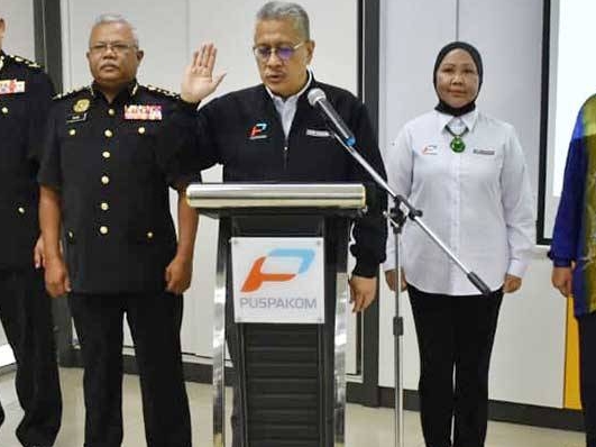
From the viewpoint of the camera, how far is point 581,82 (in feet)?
13.9

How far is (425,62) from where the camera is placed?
4.55 metres

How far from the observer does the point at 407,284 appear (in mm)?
3615

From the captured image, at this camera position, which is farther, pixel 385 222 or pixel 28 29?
pixel 28 29

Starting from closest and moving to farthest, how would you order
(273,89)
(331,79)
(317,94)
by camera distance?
1. (317,94)
2. (273,89)
3. (331,79)

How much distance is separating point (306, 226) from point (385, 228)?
38 cm

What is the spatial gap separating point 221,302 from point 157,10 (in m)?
2.84

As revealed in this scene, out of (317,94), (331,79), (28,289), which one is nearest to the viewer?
(317,94)

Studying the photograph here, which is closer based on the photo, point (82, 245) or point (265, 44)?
point (265, 44)

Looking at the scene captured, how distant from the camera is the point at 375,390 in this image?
4.83m

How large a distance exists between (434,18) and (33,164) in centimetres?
183

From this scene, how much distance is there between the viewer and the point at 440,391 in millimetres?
3627

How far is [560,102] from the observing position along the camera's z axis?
4267mm

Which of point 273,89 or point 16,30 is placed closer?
point 273,89

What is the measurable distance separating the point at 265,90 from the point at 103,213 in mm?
765

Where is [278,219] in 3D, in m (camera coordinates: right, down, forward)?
(-0.05, -0.01, 2.75)

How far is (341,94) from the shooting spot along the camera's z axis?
9.90 feet

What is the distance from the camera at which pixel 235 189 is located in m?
2.62

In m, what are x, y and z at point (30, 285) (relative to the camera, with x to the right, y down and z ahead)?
(-1.02, 0.24, 3.93)

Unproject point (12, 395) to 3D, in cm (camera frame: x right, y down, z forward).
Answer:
(-143, 86, 511)

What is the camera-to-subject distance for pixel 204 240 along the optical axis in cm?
519

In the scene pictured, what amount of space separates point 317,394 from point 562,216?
3.86 feet

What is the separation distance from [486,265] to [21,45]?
9.94 feet
